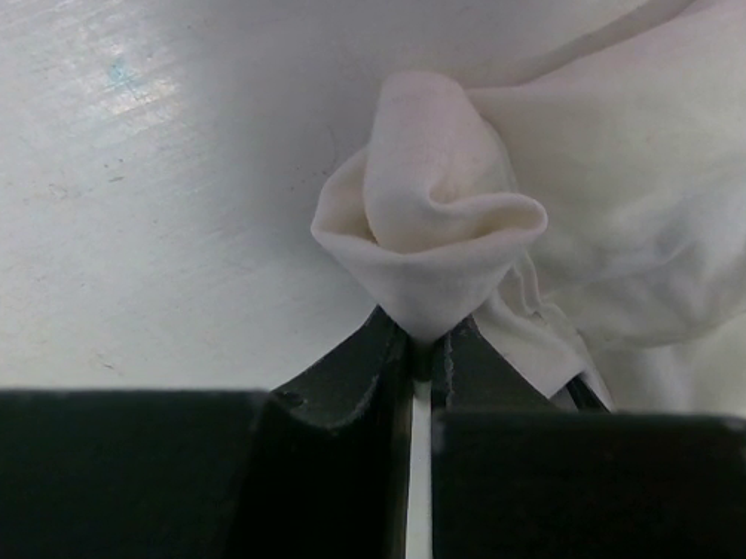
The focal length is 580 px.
Side offset from my fingertips to the fabric at (679, 219) in meters? Format: JSON Use signs: + is right.
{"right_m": 0.066}
How far must the jaws travel forward to reach the level of the fabric at (679, 219) in meters? Format: JSON
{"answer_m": 0.020}
